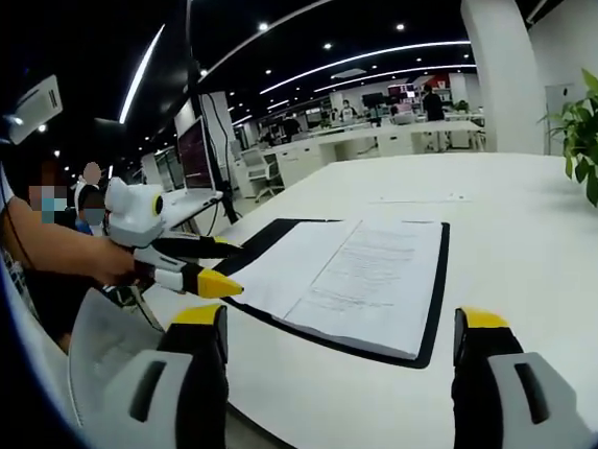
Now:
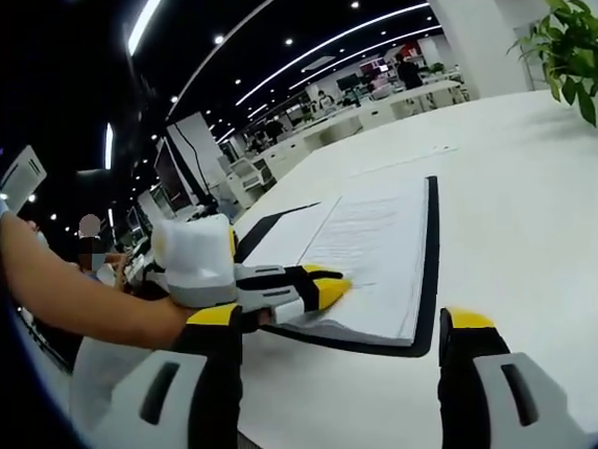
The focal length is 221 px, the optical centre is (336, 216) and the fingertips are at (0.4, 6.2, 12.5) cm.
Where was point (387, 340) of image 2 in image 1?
[396, 353]
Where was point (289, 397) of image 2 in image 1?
[299, 389]
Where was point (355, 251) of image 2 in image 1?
[372, 274]
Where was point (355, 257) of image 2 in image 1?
[372, 280]
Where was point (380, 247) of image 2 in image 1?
[396, 277]
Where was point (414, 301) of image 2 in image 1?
[421, 326]
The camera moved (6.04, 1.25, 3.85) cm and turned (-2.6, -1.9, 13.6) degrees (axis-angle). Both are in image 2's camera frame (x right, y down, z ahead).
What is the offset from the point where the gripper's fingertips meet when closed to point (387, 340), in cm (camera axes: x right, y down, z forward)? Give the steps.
Match in image 1: (396, 353)
Lens distortion: too large to triangulate
Depth: about 16.6 cm
Right of the camera: about 4.4 cm
Down from the camera: about 10.8 cm
Offset = (right, down, depth) - fingertips = (4.4, 10.8, 16.6) - (0.4, 6.2, 12.5) = (4.0, 4.6, 4.1) cm
Is that point where the fingertips would close? no
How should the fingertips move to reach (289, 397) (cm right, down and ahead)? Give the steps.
Match in image 1: (299, 389)
Lens distortion: too large to triangulate
Depth: about 15.4 cm
Right of the camera: about -4.5 cm
Down from the camera: about 17.3 cm
Offset = (right, down, depth) - fingertips = (-4.5, 17.3, 15.4) - (0.4, 6.2, 12.5) = (-4.9, 11.1, 2.9) cm
Is that point where the fingertips would close? no
